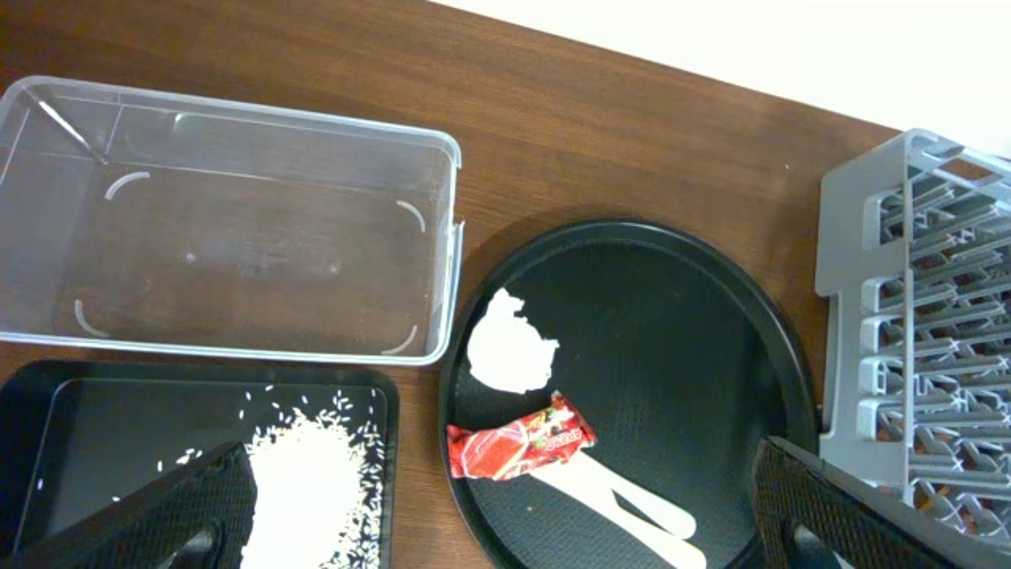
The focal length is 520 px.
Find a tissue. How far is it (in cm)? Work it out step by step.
Pixel: (509, 339)
Edge pixels: (475, 325), (552, 372)
Apparent size = √((552 - 475)² + (372 - 325)²) = 90 px
Real size ≈ 8.3 cm
Depth = focal length · real size / apparent size = 520 · 8.3 / 90 = 48.0 cm
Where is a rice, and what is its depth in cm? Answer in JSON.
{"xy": [308, 481], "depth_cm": 40.5}
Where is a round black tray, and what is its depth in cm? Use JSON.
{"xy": [680, 318], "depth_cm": 51.7}
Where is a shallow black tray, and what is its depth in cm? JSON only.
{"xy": [95, 427], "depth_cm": 38.6}
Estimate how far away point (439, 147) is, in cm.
40.9
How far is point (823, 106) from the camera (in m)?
0.646
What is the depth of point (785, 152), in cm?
61.2
